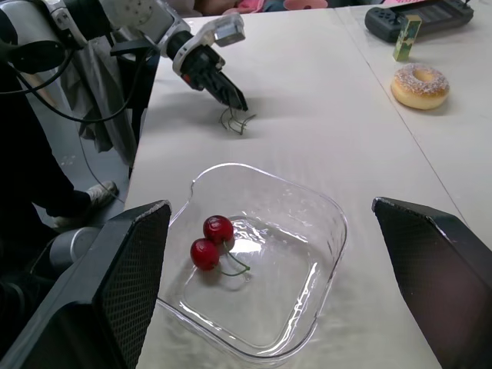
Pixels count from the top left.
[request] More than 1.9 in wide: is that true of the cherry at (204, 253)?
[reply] Nope.
